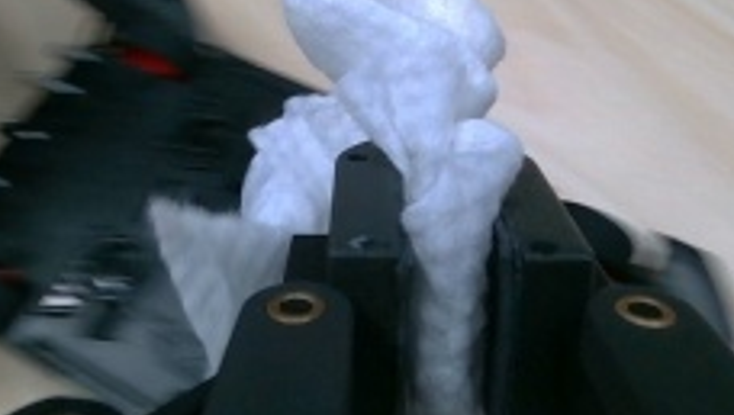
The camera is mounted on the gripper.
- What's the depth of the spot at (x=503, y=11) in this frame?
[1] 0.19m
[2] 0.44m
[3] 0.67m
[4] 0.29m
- [1]
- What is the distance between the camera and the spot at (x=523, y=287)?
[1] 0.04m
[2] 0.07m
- [2]
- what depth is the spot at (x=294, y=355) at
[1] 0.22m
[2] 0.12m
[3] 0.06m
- [3]
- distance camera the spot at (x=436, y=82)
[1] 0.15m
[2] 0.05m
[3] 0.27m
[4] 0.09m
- [4]
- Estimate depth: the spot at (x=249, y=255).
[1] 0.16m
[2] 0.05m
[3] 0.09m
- [3]
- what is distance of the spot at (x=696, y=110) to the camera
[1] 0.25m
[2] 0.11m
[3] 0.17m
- [3]
